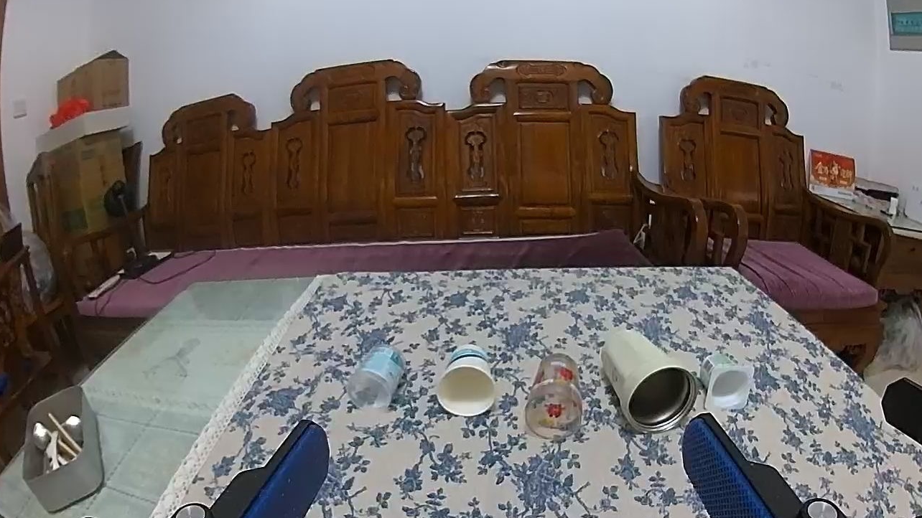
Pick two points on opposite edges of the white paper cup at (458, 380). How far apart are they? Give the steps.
Physical span ≈ 6.5 cm
Opposite edges: (439, 380), (493, 380)
Span in pixels = 493 − 439 = 54 px
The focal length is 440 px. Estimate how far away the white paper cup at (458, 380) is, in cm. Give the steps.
Depth = focal length × physical span ÷ span in pixels = 440 × 6.5 ÷ 54 = 53.0 cm
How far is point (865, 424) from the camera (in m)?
0.453
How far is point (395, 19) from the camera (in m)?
1.393
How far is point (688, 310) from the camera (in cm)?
78.9
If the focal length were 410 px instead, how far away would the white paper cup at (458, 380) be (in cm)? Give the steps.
Depth = focal length × physical span ÷ span in pixels = 410 × 6.5 ÷ 54 = 49.4 cm
